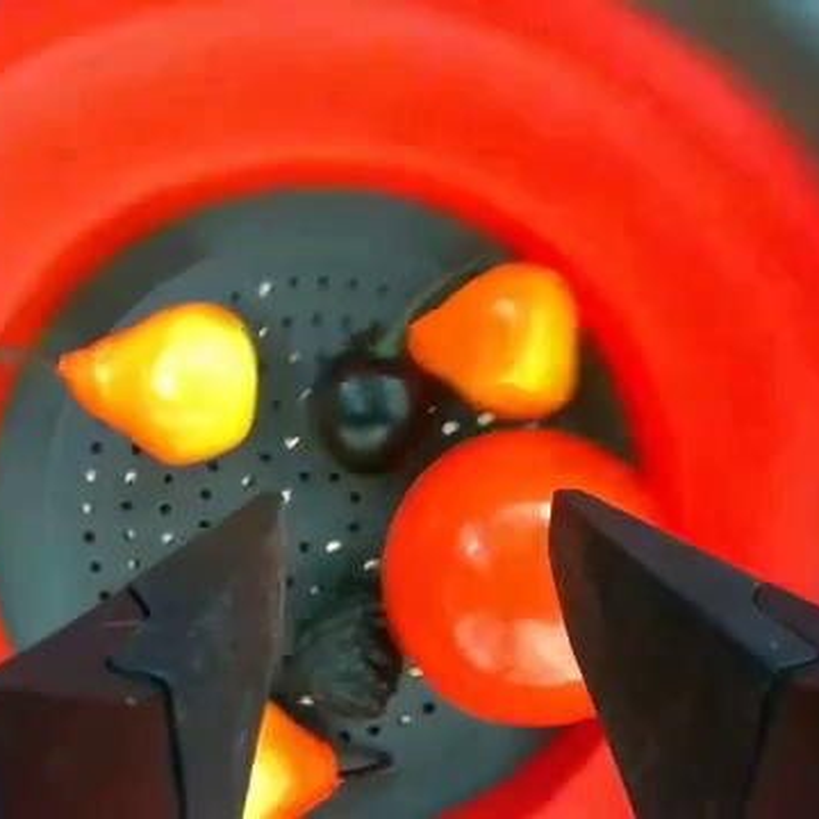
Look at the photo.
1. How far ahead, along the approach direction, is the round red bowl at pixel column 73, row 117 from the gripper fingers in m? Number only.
0.032
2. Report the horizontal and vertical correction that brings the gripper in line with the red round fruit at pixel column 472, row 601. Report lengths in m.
right: 0.008, down: 0.021
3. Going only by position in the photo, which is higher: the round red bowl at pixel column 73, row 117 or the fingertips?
the round red bowl at pixel column 73, row 117
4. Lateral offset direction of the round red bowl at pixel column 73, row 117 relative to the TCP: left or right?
left
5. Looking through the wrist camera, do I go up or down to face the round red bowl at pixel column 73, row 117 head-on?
up
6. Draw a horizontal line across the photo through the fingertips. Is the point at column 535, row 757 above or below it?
below
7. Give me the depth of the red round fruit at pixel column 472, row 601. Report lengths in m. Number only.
0.128
